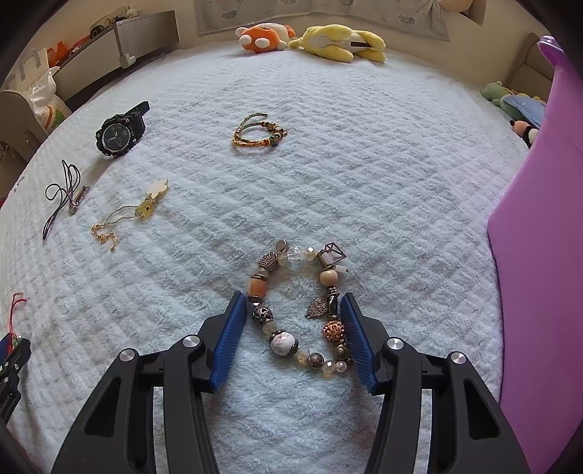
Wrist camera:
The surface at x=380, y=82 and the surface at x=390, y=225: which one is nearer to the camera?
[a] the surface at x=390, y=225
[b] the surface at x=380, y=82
a
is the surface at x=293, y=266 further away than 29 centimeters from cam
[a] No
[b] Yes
a
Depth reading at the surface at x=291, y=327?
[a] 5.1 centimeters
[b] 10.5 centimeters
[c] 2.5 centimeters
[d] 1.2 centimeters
b
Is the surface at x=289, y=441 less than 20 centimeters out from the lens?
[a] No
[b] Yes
b
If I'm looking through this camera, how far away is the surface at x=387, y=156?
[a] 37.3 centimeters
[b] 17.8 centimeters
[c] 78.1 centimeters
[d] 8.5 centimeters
b
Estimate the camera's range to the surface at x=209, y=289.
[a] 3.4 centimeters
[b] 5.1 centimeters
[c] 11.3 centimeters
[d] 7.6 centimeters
c
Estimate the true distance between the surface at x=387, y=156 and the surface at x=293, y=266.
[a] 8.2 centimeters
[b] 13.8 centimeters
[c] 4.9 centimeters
b
